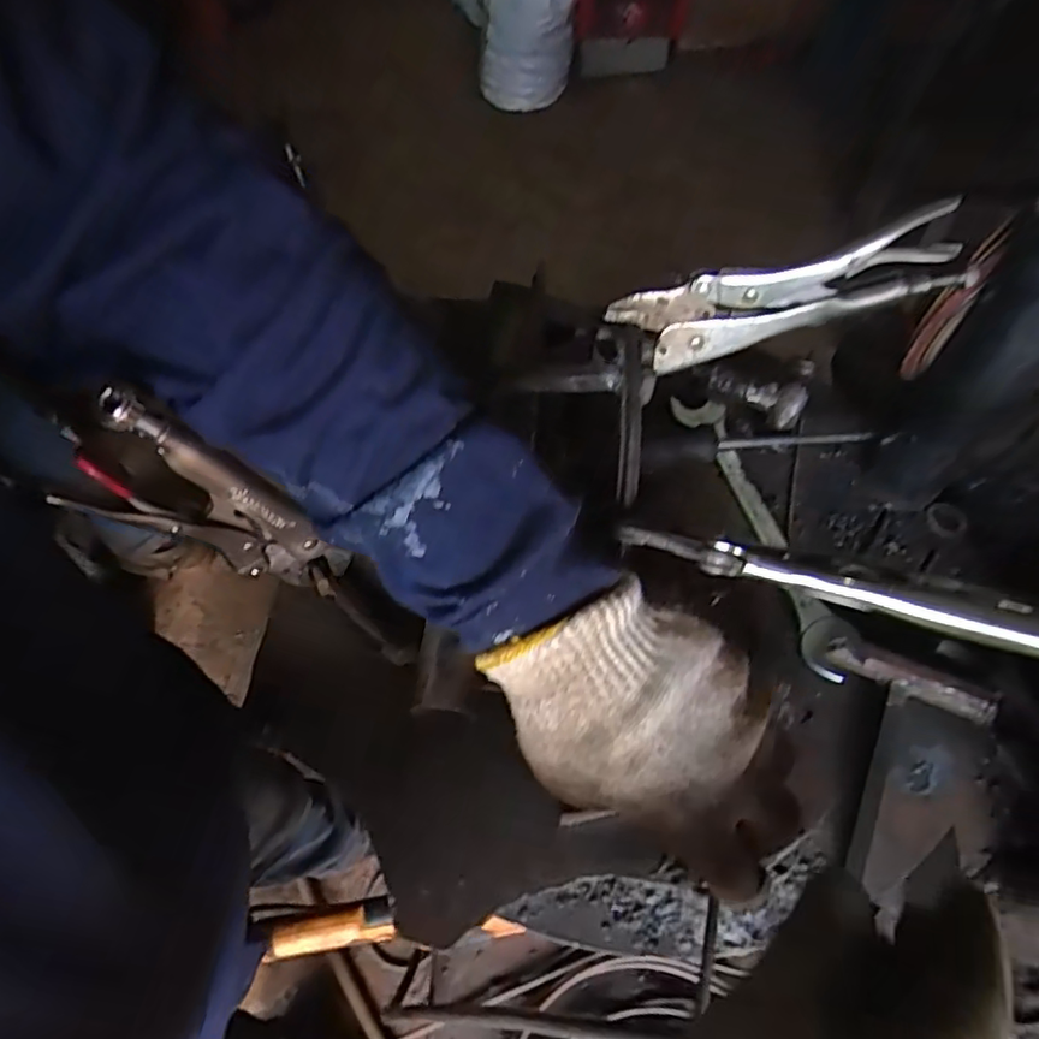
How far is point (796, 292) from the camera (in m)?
0.351
